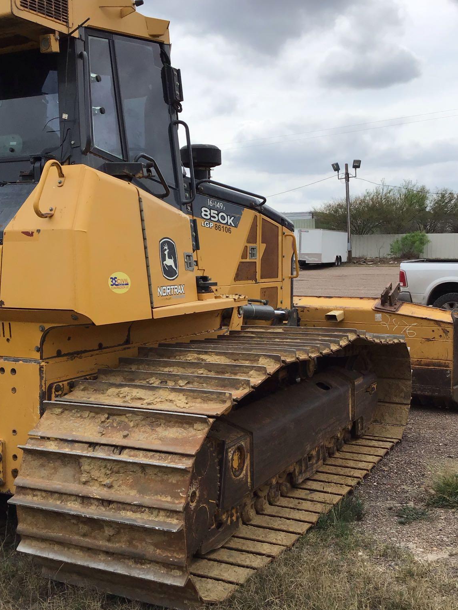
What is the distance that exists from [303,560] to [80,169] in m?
2.28

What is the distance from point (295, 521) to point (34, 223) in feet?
7.50

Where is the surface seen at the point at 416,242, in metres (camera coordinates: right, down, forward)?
(11.12, -3.68, 40.61)

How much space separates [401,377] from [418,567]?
9.57 feet

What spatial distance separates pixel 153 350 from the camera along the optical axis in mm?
3970

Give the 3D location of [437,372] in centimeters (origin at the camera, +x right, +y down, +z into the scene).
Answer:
(218, 71, 709)

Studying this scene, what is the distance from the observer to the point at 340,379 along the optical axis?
540 centimetres

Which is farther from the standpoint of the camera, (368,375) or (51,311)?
(368,375)

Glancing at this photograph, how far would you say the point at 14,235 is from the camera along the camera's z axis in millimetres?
3265

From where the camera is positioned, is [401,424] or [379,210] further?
[379,210]

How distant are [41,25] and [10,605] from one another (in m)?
2.86

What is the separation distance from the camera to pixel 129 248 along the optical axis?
3.50 metres

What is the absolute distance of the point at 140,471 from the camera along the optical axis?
285 cm

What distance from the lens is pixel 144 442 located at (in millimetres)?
2924

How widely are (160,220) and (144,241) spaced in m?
0.26

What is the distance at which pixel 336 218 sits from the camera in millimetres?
48803

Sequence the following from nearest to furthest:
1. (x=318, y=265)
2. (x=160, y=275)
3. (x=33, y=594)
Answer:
(x=33, y=594), (x=160, y=275), (x=318, y=265)

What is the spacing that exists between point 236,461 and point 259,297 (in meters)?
3.71

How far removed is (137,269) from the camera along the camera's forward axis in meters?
3.56

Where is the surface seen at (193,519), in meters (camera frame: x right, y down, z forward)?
(-0.16, 0.95, 2.97)

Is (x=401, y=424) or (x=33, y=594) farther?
(x=401, y=424)

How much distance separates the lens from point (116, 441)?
2948 millimetres

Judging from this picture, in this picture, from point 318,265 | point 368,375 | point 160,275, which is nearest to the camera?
point 160,275
